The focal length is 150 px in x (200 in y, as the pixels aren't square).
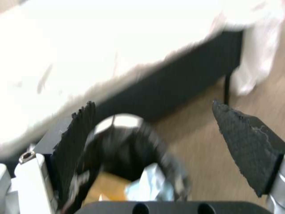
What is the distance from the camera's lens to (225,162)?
597mm

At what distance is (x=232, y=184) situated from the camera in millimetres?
546

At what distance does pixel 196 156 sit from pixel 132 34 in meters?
0.495

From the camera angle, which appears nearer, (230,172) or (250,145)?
(250,145)

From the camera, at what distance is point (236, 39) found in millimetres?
472

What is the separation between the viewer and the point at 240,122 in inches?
3.40

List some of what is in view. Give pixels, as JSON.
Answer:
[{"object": "bin", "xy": [130, 148]}]

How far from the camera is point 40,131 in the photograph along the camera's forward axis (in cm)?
41.8

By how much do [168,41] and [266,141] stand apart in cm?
36.1

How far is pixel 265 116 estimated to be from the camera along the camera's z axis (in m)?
0.640

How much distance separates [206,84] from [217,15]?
188 mm

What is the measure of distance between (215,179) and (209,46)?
387 millimetres

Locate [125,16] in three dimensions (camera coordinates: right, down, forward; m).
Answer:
(-0.044, -0.176, 0.373)

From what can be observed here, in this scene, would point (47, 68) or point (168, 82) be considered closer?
point (47, 68)

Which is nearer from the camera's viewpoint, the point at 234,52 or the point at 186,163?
the point at 234,52

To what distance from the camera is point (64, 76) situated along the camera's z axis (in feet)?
1.303

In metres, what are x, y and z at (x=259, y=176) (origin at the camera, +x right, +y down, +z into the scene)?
(0.059, 0.026, 0.073)

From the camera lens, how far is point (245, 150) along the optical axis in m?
0.082
